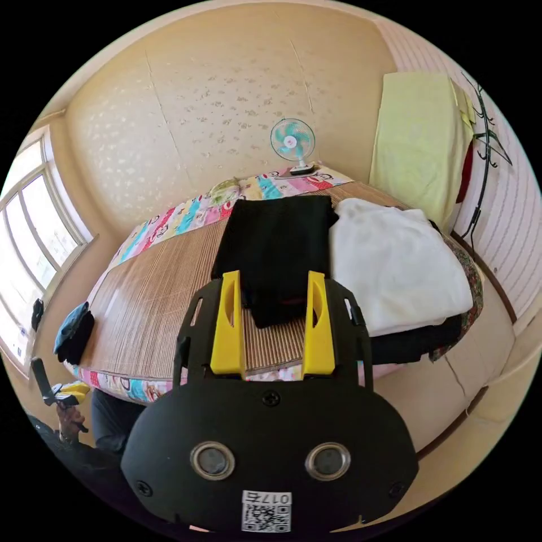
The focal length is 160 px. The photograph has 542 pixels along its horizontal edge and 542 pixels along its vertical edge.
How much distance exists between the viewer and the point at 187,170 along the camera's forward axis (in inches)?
45.26

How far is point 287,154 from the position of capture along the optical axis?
1053mm

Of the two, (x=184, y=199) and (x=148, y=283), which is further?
(x=184, y=199)

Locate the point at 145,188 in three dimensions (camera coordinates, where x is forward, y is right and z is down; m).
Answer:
(1.140, -1.283, -0.901)

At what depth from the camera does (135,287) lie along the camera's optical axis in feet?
2.021

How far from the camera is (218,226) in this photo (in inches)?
31.23

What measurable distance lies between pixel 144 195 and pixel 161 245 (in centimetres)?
97.4

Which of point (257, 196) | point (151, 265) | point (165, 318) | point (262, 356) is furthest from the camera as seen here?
point (257, 196)

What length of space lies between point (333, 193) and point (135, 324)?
1106 mm

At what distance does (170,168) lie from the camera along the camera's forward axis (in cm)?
109.1

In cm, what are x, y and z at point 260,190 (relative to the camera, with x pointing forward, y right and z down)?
(104.2, -8.4, -62.7)

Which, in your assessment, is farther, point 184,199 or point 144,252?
point 184,199

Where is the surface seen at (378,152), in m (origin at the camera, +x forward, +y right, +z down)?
(1.053, 1.059, -1.246)

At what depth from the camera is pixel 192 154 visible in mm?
1061

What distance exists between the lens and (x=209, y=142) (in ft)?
3.356

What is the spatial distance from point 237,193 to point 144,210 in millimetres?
1146

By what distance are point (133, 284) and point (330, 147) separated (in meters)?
1.866

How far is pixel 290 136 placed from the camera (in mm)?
901

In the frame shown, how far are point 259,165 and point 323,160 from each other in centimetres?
60.9

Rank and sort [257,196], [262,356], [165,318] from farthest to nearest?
[257,196] → [165,318] → [262,356]

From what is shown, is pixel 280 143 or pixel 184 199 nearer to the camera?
pixel 280 143

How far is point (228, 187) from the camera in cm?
112.0

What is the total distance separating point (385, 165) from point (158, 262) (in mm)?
2012
